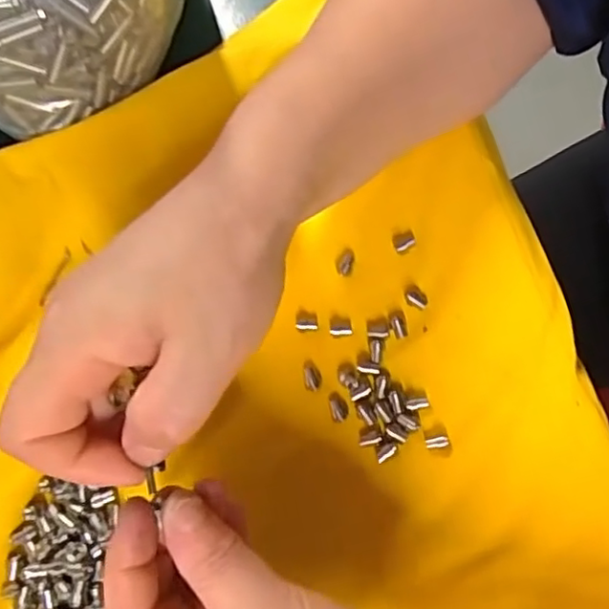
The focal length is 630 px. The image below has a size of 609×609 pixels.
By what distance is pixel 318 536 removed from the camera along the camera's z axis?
0.27 m

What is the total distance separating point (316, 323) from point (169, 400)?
0.375 feet

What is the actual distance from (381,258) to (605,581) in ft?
0.56

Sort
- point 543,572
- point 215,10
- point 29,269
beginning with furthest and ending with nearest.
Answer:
1. point 215,10
2. point 29,269
3. point 543,572

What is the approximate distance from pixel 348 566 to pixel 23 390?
0.500 ft

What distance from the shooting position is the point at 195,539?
21.1 centimetres

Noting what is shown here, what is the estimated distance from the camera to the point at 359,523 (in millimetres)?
271

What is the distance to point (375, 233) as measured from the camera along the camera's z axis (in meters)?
0.30

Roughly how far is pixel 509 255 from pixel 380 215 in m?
0.07

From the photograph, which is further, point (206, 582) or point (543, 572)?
point (543, 572)

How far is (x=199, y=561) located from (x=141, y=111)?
0.20 metres

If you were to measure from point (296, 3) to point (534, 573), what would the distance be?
0.995 feet

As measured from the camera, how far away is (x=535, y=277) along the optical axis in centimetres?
28.6

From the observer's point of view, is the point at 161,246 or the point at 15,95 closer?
the point at 161,246

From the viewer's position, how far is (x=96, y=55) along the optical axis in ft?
0.94

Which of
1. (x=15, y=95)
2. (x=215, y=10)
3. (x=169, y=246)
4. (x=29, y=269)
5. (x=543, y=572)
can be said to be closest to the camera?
(x=169, y=246)

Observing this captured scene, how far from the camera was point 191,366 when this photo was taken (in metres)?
0.19

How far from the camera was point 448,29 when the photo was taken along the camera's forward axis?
0.25 m

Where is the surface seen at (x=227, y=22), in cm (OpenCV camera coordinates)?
(-4.1, -15.9, 35.9)

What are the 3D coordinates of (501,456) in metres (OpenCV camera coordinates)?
(0.088, 0.067, 0.269)

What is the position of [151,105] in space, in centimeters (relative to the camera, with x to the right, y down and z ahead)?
(-7.0, -9.4, 30.4)

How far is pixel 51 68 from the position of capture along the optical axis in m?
0.28

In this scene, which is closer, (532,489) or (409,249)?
(532,489)
